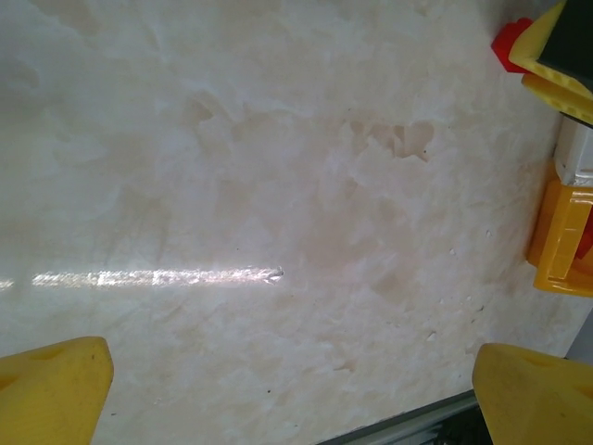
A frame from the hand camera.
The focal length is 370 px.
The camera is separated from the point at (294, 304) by 25 centimetres.
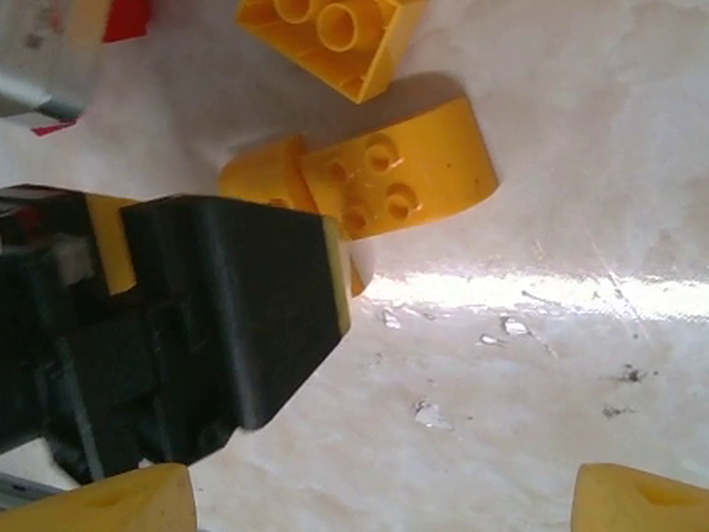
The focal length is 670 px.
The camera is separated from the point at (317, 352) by 18 centimetres.
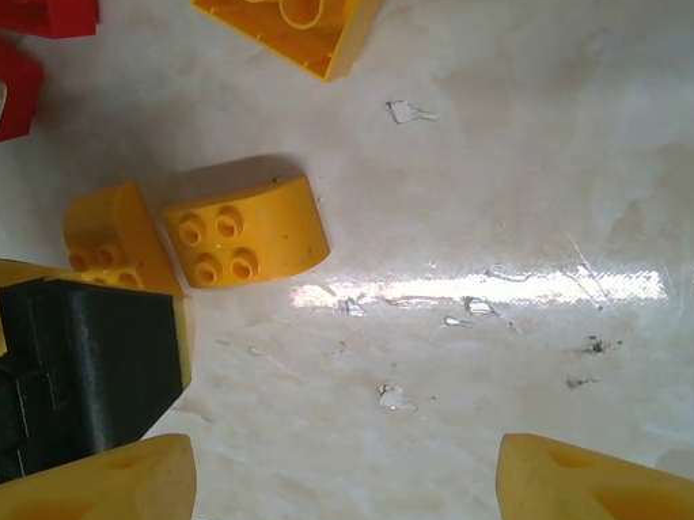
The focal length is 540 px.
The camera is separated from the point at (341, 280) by 21 centimetres.
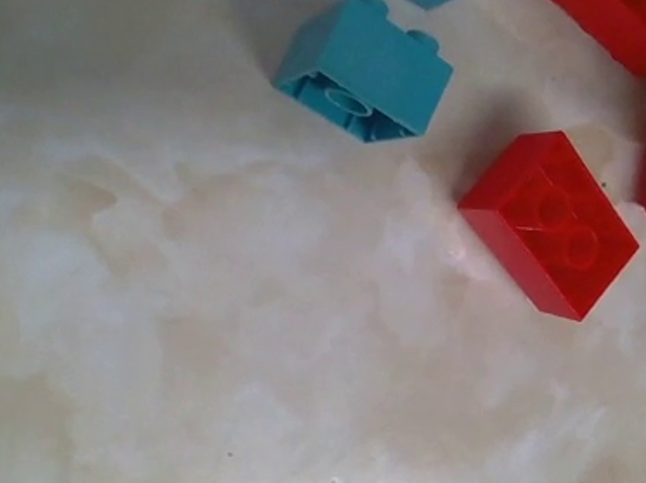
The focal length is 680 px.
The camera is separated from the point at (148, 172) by 17 centimetres.
